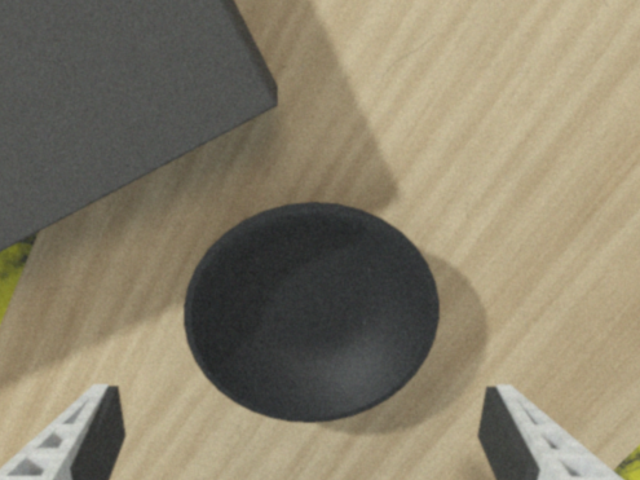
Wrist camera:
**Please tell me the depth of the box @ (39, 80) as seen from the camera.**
The depth is 6.2 inches.

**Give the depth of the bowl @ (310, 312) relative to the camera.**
9.4 inches, roughly.

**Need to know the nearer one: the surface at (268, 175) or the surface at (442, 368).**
Looks like the surface at (268, 175).

